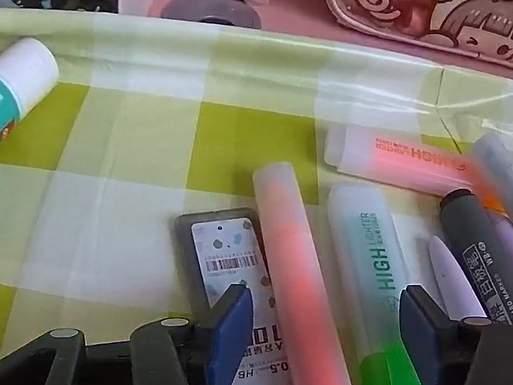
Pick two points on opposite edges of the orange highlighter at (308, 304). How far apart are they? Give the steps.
Actual size: about 1.7 cm
Edge pixels: (278, 312), (329, 300)
Size in pixels = sqrt((329 - 278)^2 + (312 - 300)^2) = 52 px
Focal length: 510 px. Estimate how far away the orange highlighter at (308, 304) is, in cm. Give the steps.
Distance from the camera = focal length * actual size / size in pixels = 510 * 1.7 / 52 = 16.7 cm
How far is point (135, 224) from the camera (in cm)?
18.4
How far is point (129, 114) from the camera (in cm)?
22.0
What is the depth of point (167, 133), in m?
0.219
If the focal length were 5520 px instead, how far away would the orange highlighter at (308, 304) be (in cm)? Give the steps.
Distance from the camera = focal length * actual size / size in pixels = 5520 * 1.7 / 52 = 180.5 cm
